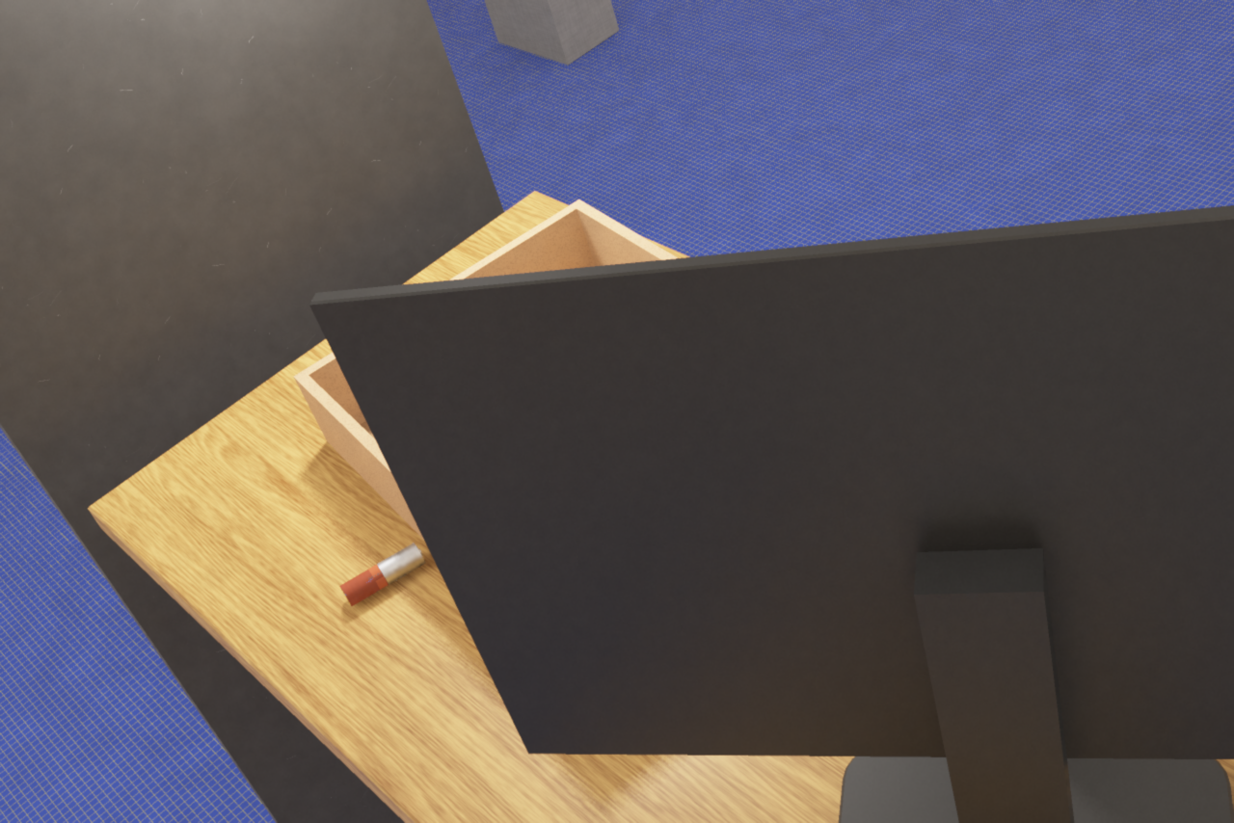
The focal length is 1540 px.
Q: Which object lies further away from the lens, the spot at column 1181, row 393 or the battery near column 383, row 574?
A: The battery near column 383, row 574 is deeper.
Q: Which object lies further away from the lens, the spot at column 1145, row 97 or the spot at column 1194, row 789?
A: The spot at column 1145, row 97 is deeper.
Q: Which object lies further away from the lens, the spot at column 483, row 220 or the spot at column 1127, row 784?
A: The spot at column 483, row 220 is deeper.
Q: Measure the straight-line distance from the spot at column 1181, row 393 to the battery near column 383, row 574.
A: Roughly 701 mm in a straight line.
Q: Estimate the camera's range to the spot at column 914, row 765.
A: Somewhere near 927 mm.
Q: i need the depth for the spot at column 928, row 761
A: 926 mm or so.
